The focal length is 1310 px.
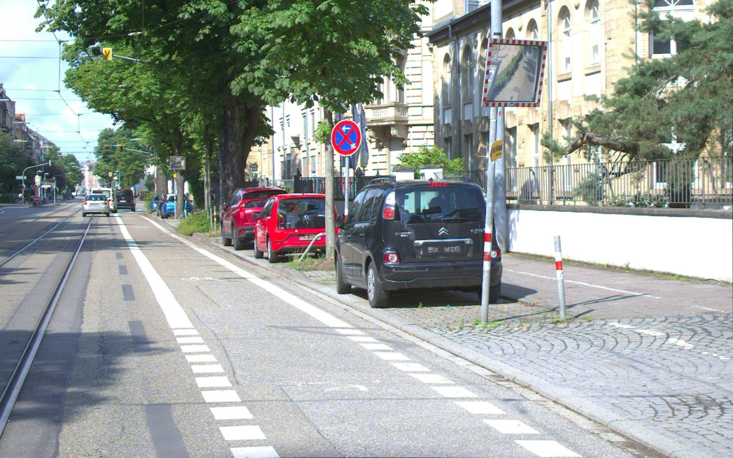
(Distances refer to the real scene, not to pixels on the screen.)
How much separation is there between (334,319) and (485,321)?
6.52ft

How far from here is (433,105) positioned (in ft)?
219

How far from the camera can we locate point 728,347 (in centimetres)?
1257

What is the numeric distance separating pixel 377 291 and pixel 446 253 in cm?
123

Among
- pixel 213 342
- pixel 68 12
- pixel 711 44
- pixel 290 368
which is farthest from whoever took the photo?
pixel 68 12

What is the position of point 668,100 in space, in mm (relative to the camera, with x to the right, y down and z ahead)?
(7274, -2932, 31261)

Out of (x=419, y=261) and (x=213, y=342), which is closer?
(x=213, y=342)

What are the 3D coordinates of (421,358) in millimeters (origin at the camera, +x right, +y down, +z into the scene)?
(553, 1292, 12644)

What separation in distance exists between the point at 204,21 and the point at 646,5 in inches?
491

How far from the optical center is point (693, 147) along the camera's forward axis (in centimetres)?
3019

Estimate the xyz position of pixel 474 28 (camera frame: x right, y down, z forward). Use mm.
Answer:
(4389, -7754, 51957)

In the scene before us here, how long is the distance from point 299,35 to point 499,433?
15.6m

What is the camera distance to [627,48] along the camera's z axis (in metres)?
37.1

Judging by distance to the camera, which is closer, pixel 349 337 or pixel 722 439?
pixel 722 439

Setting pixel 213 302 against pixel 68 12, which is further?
pixel 68 12

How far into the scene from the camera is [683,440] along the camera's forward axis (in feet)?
28.4

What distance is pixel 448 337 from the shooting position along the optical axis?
14.2 meters

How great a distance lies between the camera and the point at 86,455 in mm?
7680

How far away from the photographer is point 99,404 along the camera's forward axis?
956 cm

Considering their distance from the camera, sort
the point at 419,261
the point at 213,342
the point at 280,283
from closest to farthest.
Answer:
the point at 213,342, the point at 419,261, the point at 280,283

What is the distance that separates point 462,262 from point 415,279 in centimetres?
65

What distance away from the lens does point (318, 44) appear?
25942 millimetres

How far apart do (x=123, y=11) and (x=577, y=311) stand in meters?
32.2
